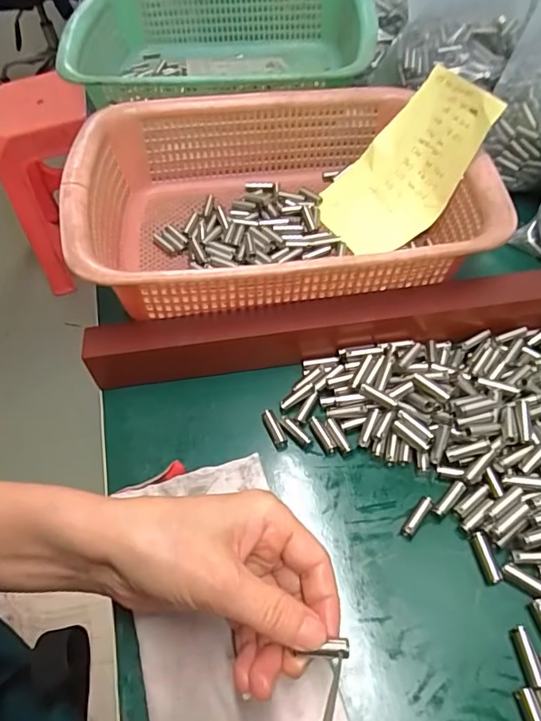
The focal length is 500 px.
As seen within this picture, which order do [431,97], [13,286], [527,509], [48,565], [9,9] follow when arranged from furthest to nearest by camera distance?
[9,9] → [13,286] → [431,97] → [527,509] → [48,565]

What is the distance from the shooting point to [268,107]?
430 mm

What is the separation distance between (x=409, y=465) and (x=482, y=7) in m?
0.399

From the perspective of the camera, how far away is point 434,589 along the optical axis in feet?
0.853

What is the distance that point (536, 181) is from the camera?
0.432m

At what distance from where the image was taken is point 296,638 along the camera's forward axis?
208 millimetres

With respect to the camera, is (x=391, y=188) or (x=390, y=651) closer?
(x=390, y=651)

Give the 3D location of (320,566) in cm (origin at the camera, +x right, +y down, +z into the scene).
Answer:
(2.3, 9.6, 23.2)

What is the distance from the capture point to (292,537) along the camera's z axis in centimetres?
23.2

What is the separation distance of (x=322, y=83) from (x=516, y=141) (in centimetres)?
17.2

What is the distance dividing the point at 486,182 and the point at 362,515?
9.47 inches

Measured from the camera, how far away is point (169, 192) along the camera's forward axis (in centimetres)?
45.5

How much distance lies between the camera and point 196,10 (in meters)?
0.577

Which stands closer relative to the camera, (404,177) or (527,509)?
(527,509)

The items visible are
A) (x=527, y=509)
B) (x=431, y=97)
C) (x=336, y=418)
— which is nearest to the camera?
(x=527, y=509)

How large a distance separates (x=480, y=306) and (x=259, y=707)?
0.867 feet

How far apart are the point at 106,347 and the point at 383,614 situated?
0.219 m

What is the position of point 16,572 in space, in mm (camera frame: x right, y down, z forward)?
(-122, 102, 241)

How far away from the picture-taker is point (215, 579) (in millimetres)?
205

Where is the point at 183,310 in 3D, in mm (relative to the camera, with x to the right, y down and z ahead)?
(-58, -33, 332)

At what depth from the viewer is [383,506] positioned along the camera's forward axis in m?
0.287

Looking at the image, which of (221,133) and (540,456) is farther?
(221,133)

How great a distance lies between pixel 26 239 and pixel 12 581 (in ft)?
4.399
